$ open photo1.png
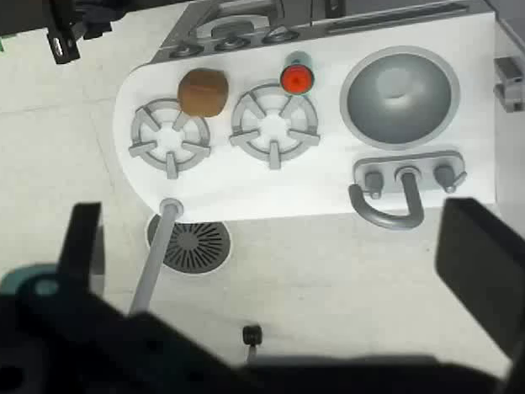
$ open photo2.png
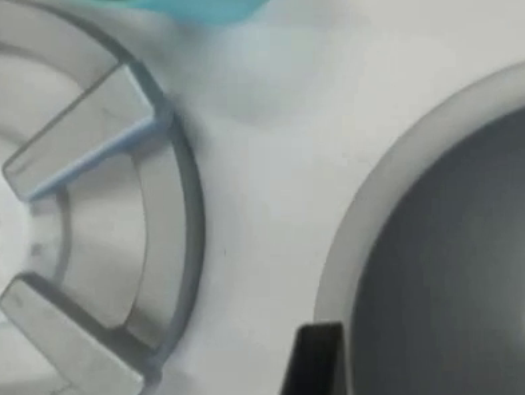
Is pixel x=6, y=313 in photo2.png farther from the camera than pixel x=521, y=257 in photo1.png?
yes
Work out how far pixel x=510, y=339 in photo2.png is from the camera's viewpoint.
31 cm
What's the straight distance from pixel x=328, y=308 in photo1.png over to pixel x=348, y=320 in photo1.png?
7 cm
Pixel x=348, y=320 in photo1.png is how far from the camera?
183 cm
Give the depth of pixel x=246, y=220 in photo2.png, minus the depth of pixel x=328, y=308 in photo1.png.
-151 cm
